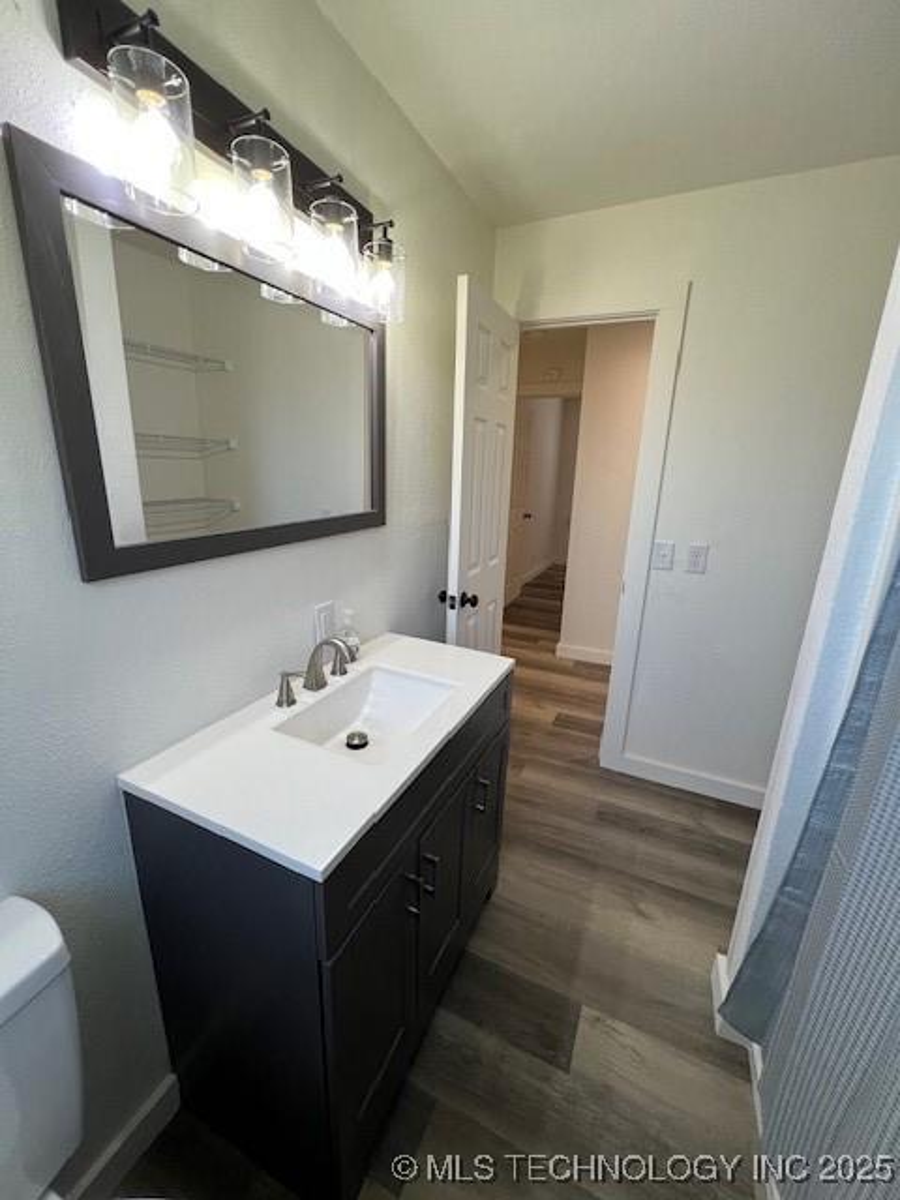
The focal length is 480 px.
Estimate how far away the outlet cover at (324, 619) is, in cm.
140.0
